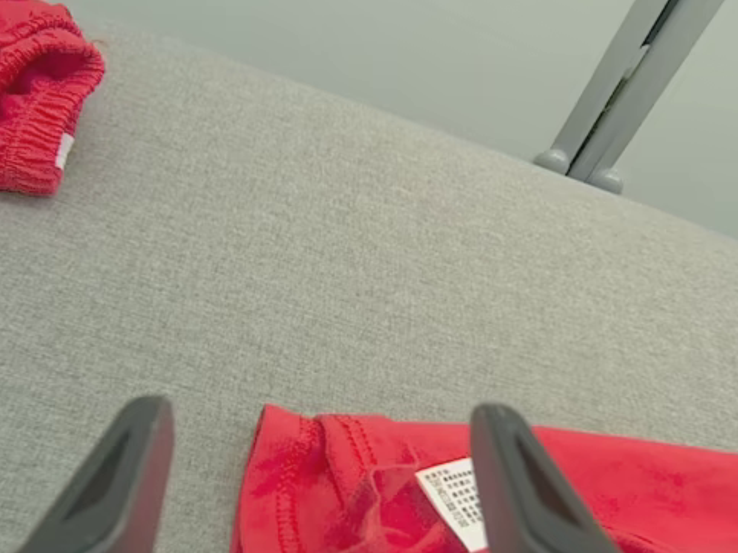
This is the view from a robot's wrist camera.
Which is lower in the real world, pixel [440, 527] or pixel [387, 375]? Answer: Pixel [387, 375]
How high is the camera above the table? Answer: 0.208 metres
